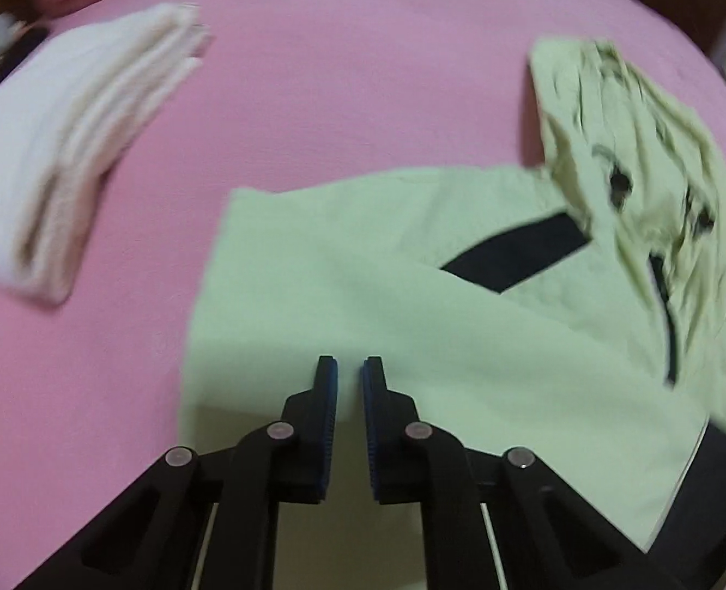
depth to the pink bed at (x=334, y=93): 20.0cm
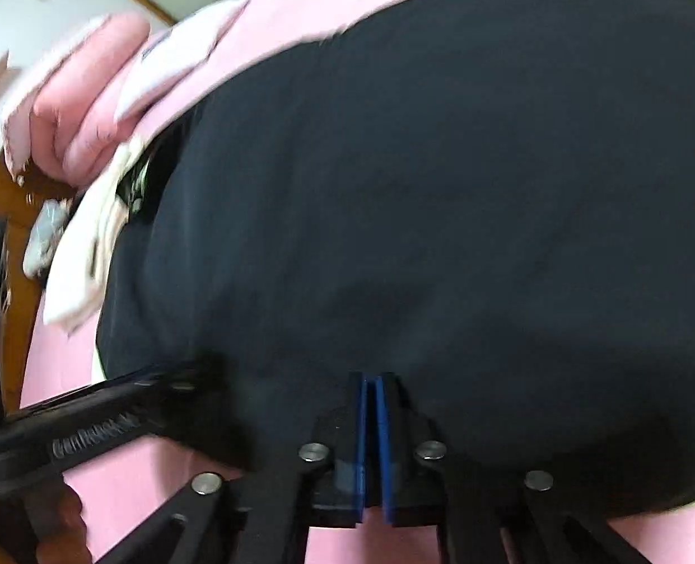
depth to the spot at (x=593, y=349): 8.7cm
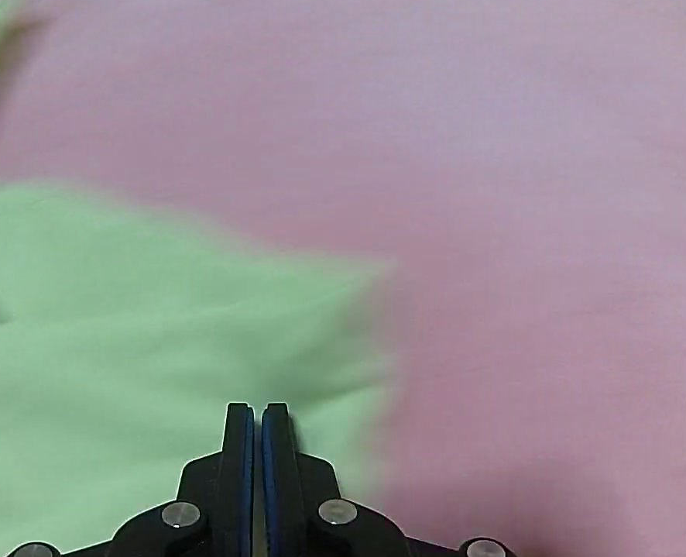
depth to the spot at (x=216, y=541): 6.0cm
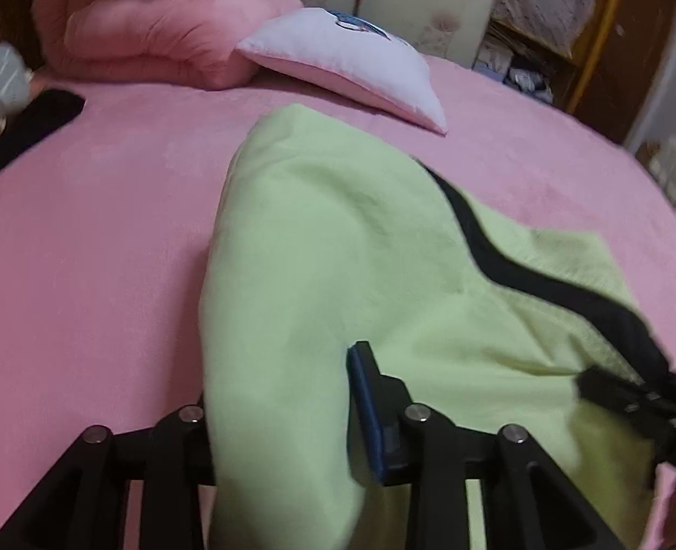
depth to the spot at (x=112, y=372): 23.6cm
